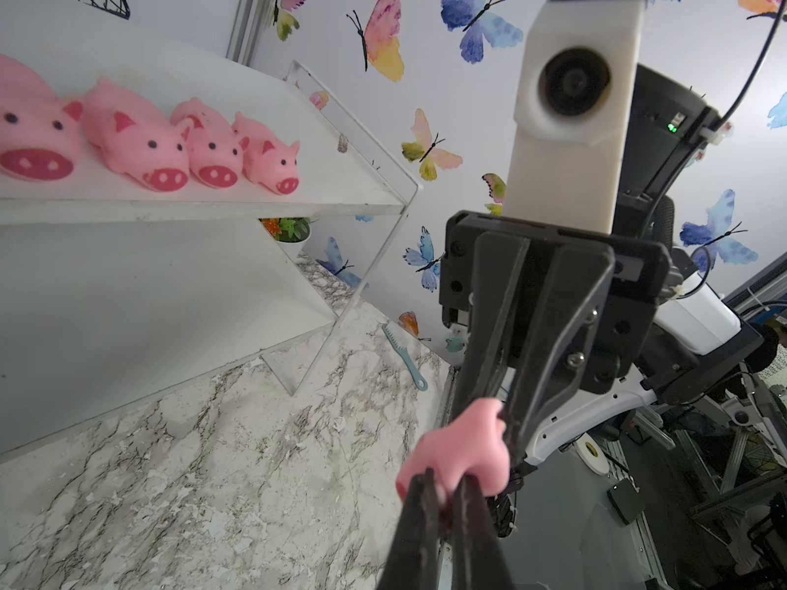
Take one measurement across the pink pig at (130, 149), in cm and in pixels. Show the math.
Physical size ~ 3.5 cm
Opposite edges: (119, 173), (153, 105)
Apparent size = sqrt((153 - 119)**2 + (173 - 105)**2) = 76 px
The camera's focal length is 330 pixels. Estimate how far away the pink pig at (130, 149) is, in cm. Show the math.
Distance from the camera = focal length * physical size / apparent size = 330 * 3.5 / 76 = 15.2 cm
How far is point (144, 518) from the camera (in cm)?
32.6
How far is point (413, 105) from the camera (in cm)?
61.3
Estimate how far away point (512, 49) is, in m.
0.55
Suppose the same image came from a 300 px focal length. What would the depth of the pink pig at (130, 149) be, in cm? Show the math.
Distance from the camera = focal length * physical size / apparent size = 300 * 3.5 / 76 = 13.8 cm
